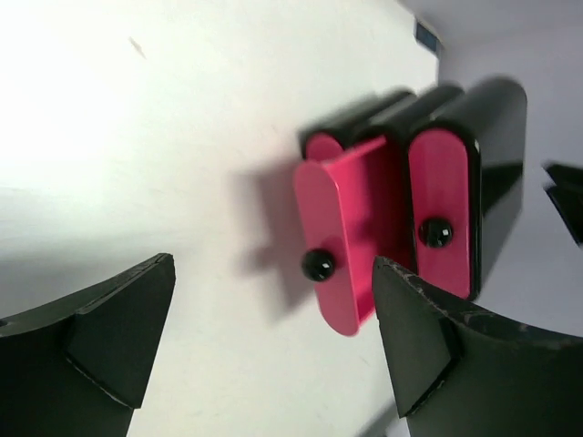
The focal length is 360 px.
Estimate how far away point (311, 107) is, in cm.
40.7
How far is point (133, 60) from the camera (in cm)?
25.6
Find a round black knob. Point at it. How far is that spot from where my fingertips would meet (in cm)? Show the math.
Where the fingertips would meet: at (271, 262), depth ≈ 14.9 cm
Round black knob: at (319, 264), depth ≈ 30.6 cm
Forward = object depth - fingertip depth = 30.6 - 14.9 = 15.7 cm
Right of the fingertips ≈ 3.5 cm
Down from the fingertips ≈ 2.0 cm
Total distance = √(forward² + right² + down²) = √(15.7² + 3.5² + 2.0²) = 16.2 cm
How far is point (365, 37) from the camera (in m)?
0.473
